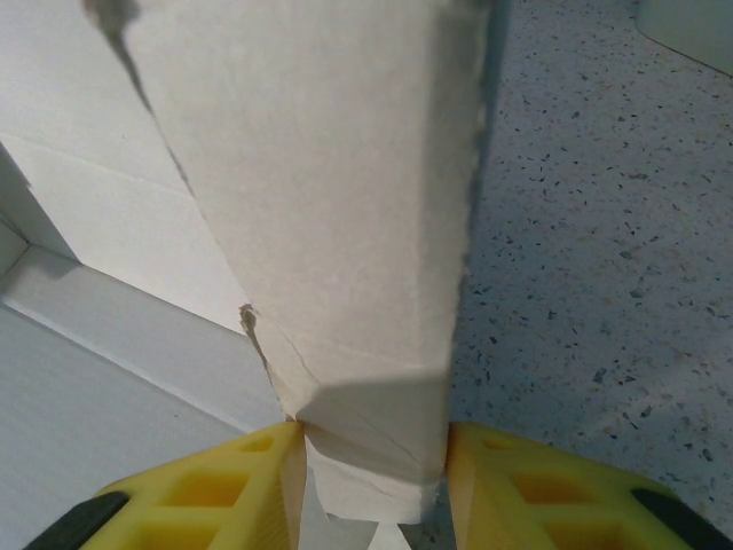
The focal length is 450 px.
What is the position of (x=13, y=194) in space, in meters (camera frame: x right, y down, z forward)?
(-0.135, -0.032, 0.168)

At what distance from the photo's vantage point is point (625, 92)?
221 mm

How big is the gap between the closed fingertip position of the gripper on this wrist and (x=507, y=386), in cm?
6.9

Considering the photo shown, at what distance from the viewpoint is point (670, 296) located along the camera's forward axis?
0.157 meters

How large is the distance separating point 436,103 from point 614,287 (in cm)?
15.0

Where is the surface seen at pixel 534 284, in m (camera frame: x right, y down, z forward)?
(0.062, 0.002, 0.166)

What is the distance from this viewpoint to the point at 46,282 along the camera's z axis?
193mm

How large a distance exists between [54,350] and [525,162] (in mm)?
211

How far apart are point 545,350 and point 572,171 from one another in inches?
3.51

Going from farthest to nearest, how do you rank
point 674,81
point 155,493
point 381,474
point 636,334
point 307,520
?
point 674,81 → point 636,334 → point 307,520 → point 381,474 → point 155,493

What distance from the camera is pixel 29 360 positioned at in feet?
0.563

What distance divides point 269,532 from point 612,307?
139mm

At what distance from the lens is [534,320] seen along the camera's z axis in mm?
158

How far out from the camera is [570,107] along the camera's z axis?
219 millimetres

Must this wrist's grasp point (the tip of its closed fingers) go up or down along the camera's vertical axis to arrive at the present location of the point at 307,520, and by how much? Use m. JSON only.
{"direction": "down", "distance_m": 0.036}

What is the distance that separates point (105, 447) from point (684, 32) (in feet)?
1.040

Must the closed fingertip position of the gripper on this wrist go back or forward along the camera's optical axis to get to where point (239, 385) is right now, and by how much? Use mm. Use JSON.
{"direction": "forward", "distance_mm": 63}

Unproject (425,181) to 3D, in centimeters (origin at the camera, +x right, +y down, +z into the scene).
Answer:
(0.6, -1.0, 4.4)

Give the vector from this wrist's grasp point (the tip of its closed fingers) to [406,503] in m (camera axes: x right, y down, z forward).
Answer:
(0.007, 0.016, 0.009)

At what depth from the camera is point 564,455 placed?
0.074 metres

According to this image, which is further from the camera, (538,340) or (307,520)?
(538,340)

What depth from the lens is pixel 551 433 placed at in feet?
0.447

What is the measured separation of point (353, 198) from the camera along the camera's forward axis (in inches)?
1.82

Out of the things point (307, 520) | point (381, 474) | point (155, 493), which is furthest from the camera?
point (307, 520)

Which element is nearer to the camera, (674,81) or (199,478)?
(199,478)

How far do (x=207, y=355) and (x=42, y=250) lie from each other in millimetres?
107
